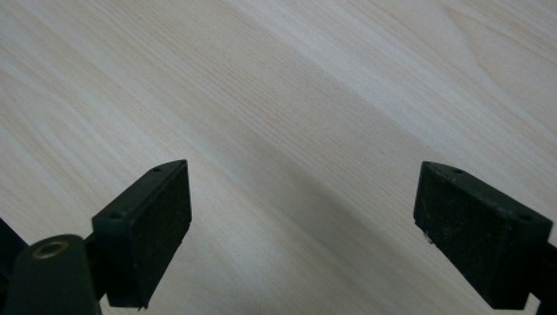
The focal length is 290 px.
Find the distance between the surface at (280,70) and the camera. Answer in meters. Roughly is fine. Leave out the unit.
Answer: 0.16
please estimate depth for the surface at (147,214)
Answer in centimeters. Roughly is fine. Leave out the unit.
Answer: 7
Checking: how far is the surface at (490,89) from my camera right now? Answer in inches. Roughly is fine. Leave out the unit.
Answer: 6
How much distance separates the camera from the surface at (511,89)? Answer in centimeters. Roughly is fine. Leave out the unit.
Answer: 15
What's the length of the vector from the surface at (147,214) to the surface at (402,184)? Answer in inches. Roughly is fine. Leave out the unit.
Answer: 5
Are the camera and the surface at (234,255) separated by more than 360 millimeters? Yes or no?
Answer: No.
